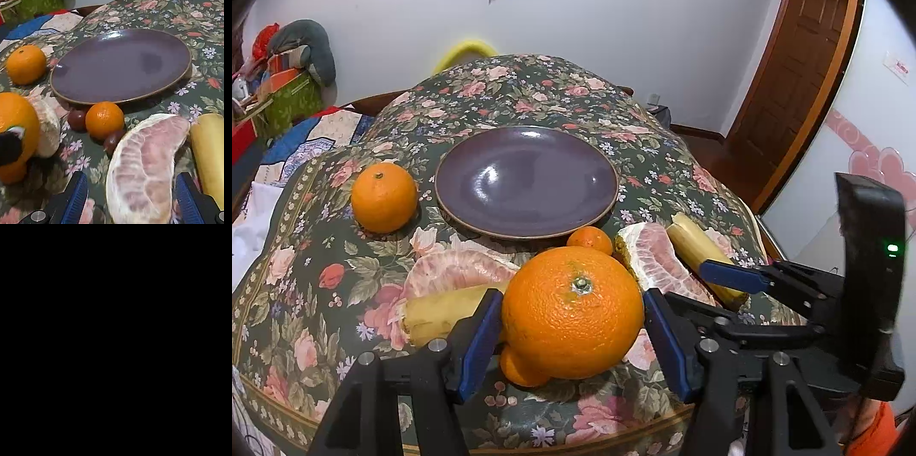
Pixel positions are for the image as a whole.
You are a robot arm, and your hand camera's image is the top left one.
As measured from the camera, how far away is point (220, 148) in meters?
0.133

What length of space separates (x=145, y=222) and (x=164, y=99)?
0.137 metres

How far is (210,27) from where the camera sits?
0.403 meters

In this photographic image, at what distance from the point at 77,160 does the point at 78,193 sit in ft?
0.275

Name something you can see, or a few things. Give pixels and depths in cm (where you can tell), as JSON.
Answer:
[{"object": "peeled pomelo segment", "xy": [145, 173]}, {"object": "mandarin", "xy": [104, 120], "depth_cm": 17.9}]

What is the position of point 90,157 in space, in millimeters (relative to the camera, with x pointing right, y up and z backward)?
(-19, -40, -178)

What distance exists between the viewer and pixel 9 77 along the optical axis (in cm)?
29.7

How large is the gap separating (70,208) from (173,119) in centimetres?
11.4

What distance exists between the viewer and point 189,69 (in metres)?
0.247

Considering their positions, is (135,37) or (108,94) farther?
(135,37)

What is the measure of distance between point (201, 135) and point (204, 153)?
0.015 m

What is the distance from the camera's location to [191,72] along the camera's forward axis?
0.243 metres

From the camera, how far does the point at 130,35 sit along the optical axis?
33.0cm

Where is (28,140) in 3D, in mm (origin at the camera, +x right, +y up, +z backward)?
(-53, -17, -122)

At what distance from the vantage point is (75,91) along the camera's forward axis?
256 mm

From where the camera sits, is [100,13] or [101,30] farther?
[100,13]

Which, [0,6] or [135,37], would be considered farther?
[0,6]

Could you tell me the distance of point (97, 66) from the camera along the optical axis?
0.961 ft
